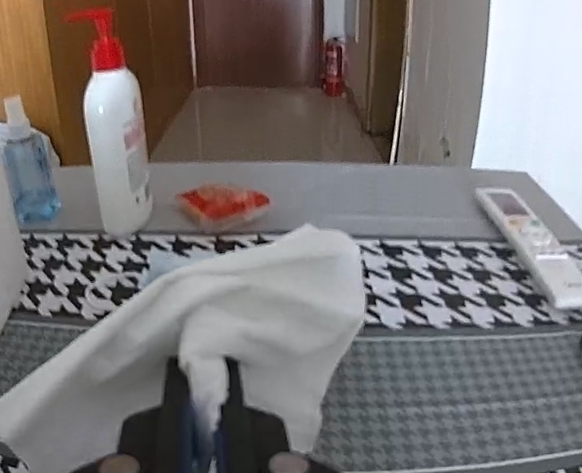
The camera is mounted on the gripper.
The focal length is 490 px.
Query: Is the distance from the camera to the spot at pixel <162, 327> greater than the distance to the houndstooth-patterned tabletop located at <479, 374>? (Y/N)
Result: N
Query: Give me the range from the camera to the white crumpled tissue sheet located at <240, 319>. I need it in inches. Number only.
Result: 5.1
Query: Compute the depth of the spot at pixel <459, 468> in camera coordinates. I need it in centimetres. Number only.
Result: 23.2
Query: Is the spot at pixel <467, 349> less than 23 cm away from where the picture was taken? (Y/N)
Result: N
